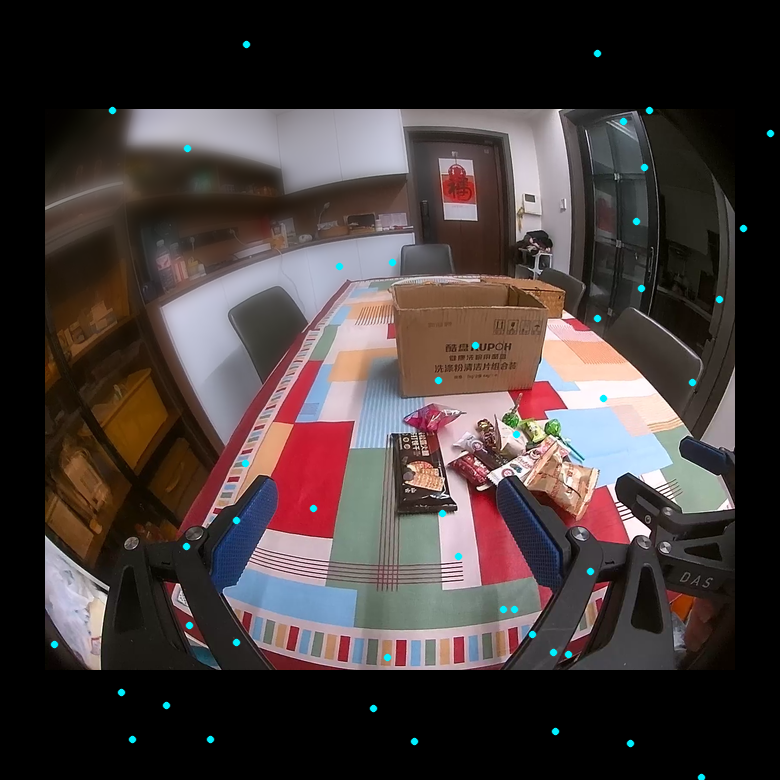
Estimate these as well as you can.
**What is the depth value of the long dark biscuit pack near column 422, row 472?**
Approximately 11.5 in

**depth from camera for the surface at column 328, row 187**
Approximately 67.0 in

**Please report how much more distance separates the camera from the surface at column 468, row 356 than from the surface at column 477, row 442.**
Approximately 2.3 in

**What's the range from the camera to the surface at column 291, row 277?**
Approximately 64.9 in

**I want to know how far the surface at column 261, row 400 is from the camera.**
Approximately 18.3 in

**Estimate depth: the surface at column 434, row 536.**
Approximately 9.5 in

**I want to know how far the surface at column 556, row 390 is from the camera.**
Approximately 16.0 in

